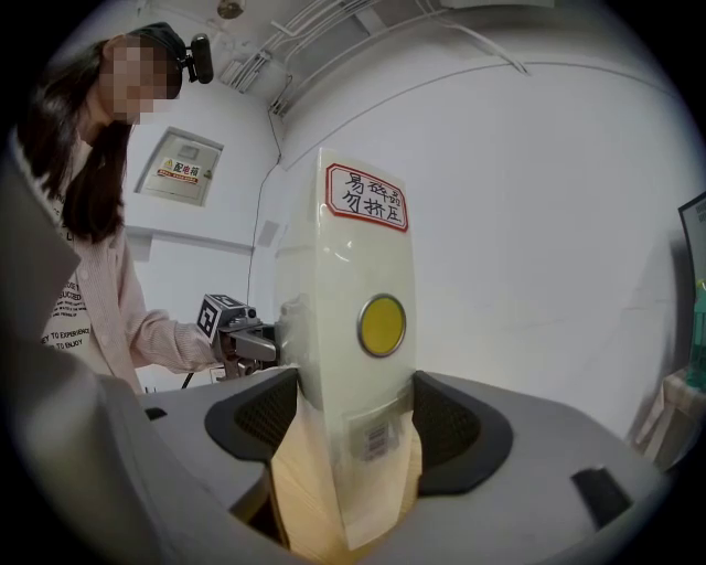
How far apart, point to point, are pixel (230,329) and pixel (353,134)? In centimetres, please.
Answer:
100.4
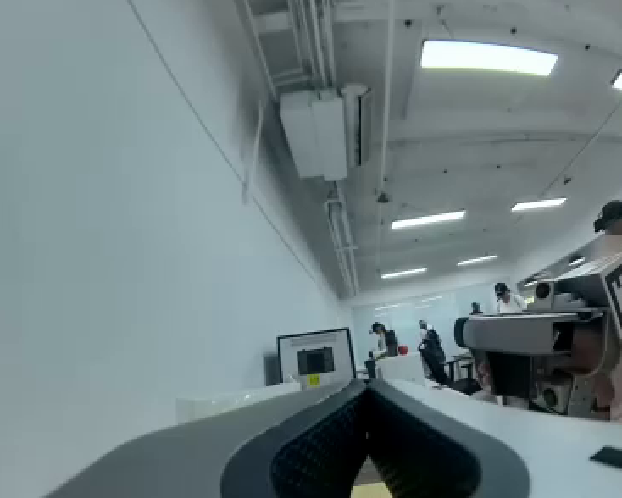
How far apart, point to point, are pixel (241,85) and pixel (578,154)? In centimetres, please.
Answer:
520.4
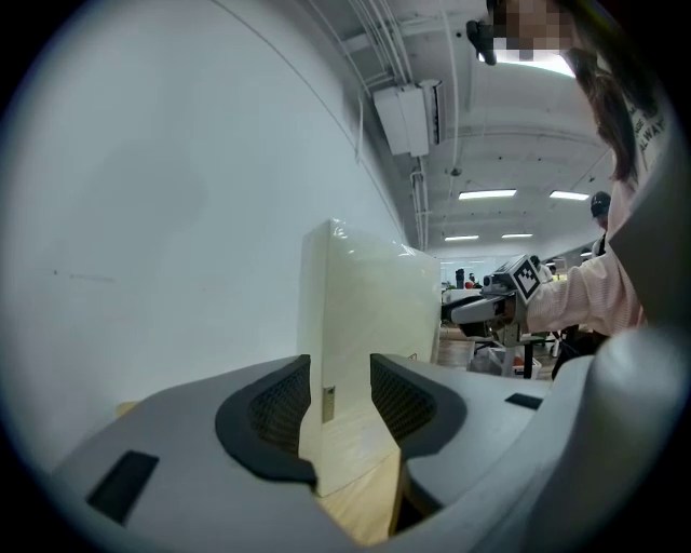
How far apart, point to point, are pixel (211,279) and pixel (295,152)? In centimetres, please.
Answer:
57.1
